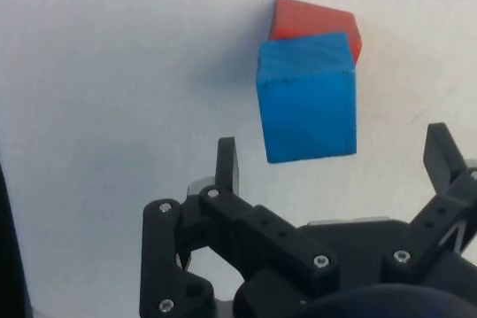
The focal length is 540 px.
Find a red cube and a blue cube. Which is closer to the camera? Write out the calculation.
Red cube: pixel (315, 24), depth ≈ 31.2 cm
Blue cube: pixel (306, 96), depth ≈ 24.7 cm
Compare the depths: 24.7 < 31.2
Closer: blue cube
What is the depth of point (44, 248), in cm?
47.7
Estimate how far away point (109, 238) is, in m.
0.469
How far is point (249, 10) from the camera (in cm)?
34.1
